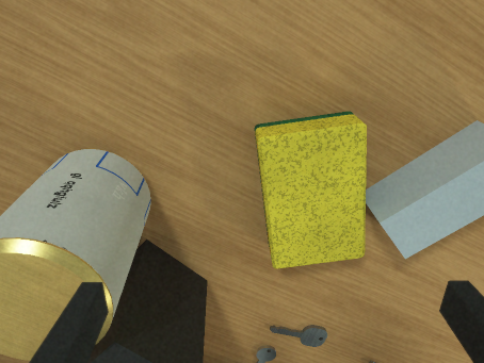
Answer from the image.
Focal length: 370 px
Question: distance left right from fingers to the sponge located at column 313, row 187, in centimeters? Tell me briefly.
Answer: Probably 4.0 centimetres right.

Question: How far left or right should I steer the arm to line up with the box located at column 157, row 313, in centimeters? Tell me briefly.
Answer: Close to 6.0 centimetres left.

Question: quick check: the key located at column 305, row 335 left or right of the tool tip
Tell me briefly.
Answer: Right!

